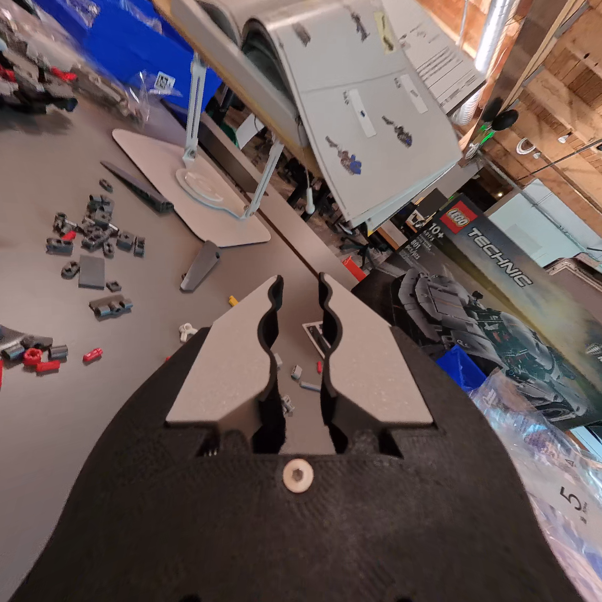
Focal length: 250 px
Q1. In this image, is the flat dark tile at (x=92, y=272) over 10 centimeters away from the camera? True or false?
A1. true

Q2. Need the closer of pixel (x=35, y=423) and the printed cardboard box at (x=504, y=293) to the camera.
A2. Pixel (x=35, y=423) is nearer.

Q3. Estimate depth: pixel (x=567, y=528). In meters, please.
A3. 0.245 meters, roughly.

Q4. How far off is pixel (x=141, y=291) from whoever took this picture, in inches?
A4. About 9.0 inches.

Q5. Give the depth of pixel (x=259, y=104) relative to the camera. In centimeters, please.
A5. Depth: 28.3 centimeters.

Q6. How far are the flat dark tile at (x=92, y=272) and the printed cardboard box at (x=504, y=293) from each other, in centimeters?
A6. About 53.3 centimeters apart.

